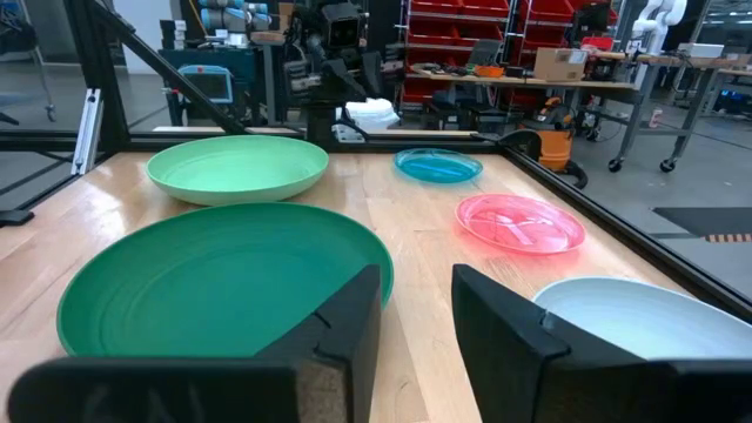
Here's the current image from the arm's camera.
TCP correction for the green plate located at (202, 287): Left by 6.6 inches, down by 5.0 inches.
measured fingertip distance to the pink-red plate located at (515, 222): 16.8 inches.
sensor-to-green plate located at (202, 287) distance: 13.4 inches.
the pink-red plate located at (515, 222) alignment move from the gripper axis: Right by 6.7 inches, down by 5.2 inches.
